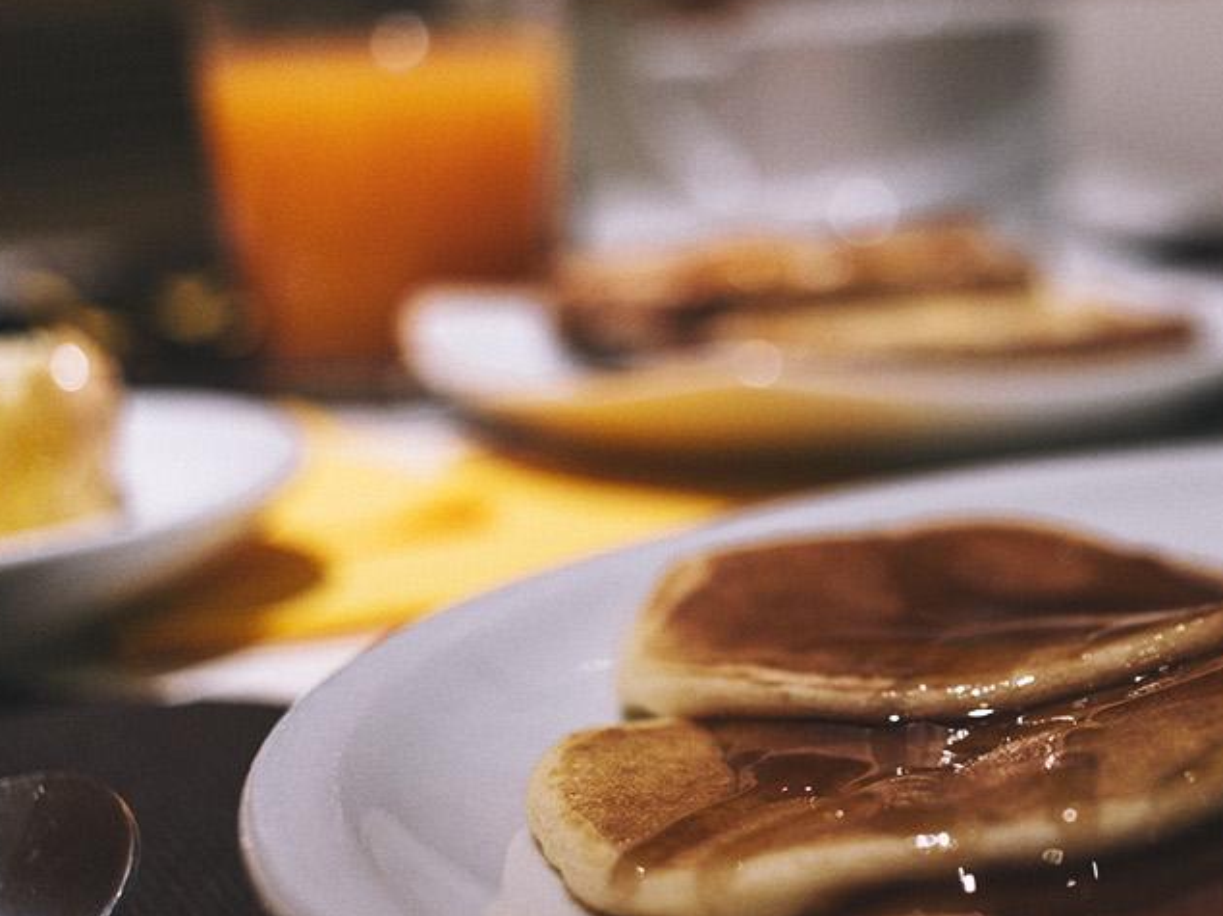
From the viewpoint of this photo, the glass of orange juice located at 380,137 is 633 millimetres away.
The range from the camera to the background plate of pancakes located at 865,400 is 483 millimetres.
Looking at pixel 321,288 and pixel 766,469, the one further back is pixel 321,288.
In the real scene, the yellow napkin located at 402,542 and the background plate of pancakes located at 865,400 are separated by 83 millimetres, point to point.
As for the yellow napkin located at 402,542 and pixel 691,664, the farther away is the yellow napkin located at 402,542.
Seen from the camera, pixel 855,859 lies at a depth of 286 millimetres.
